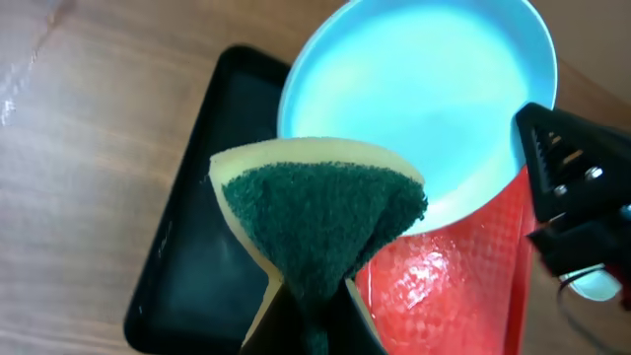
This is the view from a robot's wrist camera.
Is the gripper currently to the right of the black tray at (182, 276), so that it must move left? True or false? true
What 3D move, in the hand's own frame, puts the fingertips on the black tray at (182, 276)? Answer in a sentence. It's 0.119 m to the left, 0.132 m down and 0.146 m forward.
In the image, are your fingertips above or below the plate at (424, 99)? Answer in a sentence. The fingertips appear below the plate at (424, 99) in the image.
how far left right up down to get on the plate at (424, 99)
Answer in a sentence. The in-plane displacement between the gripper axis and the plate at (424, 99) amounts to 0.076 m to the right and 0.024 m up.
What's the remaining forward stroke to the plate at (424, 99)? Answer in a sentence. Moving straight along its axis, the tool tip reaches the level of the plate at (424, 99) after 0.154 m.
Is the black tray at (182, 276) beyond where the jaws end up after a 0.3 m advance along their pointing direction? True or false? false
